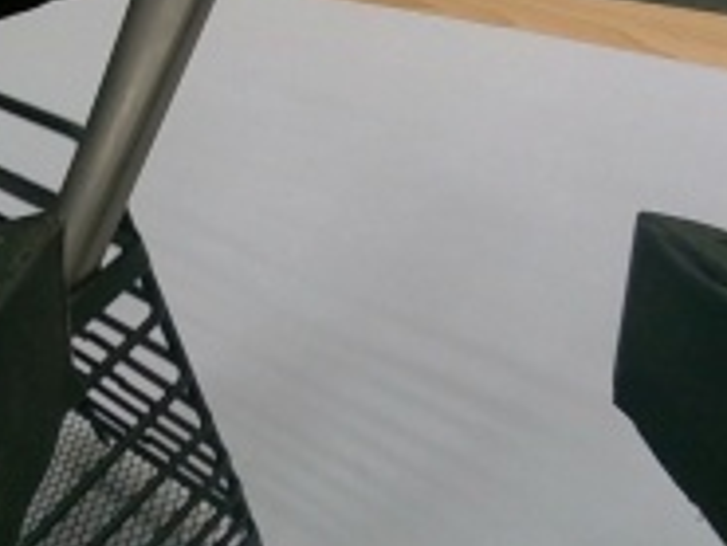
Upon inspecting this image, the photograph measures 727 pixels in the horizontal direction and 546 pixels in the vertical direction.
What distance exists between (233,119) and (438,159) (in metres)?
0.104

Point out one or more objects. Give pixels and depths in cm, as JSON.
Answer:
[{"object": "handles", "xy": [174, 5], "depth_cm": 11.7}]

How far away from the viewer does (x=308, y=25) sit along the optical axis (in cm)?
45.1

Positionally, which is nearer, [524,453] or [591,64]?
[524,453]

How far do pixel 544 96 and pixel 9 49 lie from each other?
30.8 centimetres

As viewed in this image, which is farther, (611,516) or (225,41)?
(225,41)

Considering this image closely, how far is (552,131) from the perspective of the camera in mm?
359

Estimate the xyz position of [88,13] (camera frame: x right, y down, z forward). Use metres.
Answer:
(-0.167, -0.158, 0.496)

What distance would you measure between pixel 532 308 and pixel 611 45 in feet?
0.643

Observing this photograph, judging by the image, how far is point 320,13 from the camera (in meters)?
0.458

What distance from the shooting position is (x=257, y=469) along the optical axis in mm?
262

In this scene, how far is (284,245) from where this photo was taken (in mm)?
331

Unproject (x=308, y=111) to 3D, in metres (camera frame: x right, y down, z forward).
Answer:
(-0.026, -0.075, 0.392)

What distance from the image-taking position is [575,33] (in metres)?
0.442

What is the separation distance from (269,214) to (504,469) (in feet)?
0.475

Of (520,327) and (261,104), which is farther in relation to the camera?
(261,104)

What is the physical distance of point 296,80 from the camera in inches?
16.30

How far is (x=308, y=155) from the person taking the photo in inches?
14.56
